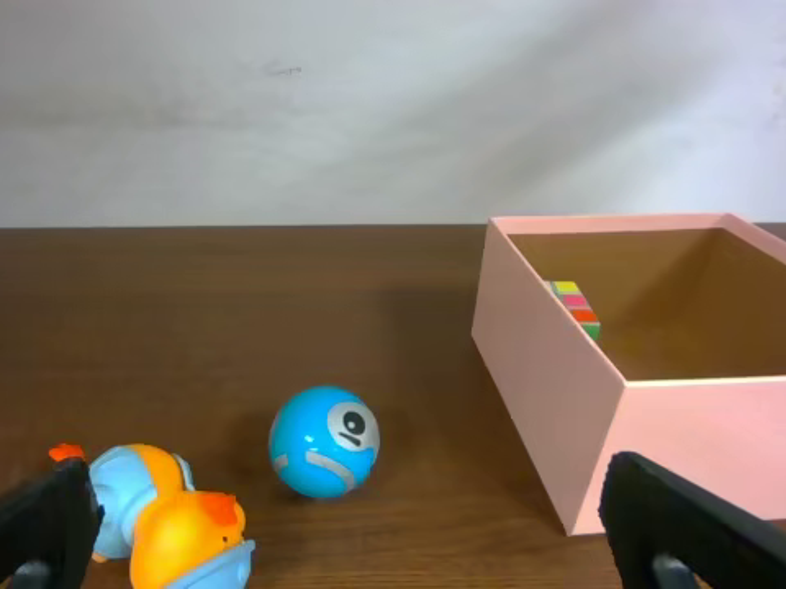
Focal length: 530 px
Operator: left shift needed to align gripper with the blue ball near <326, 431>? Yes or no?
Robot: yes
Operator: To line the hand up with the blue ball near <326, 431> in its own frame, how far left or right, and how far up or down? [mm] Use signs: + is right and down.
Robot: [-13, 102]
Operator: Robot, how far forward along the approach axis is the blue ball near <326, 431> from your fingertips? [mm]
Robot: 134
